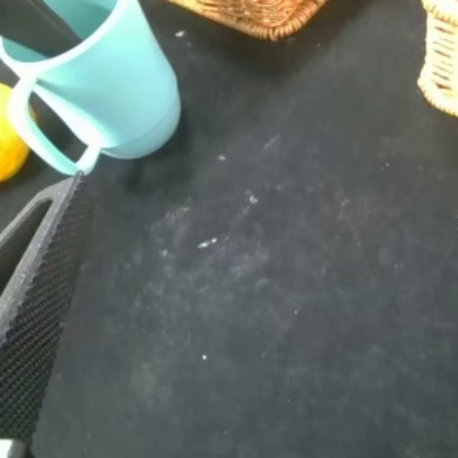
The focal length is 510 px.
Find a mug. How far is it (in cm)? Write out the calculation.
Location: (106, 83)
Endpoints: (7, 109), (153, 37)
Apparent span = √((153 − 7)² + (109 − 37)²) = 163 px
True span ≈ 8.9 cm
Depth = focal length × true span / apparent span = 510 × 8.9 / 163 = 27.8 cm
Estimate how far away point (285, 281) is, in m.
0.263
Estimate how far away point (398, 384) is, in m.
0.224
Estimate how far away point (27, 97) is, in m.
0.259
